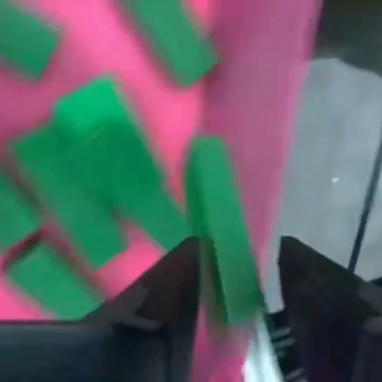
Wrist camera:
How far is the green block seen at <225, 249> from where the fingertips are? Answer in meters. 0.008
